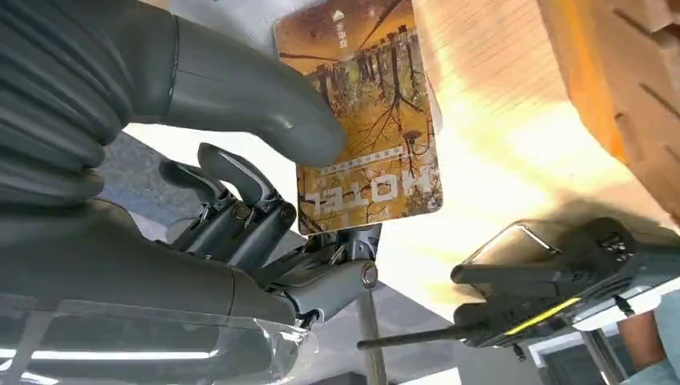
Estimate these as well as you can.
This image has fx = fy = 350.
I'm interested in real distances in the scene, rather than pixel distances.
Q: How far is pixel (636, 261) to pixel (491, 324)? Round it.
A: approx. 13 centimeters
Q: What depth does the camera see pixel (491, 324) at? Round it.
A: approx. 34 centimeters
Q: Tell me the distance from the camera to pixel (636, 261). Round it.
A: approx. 28 centimeters
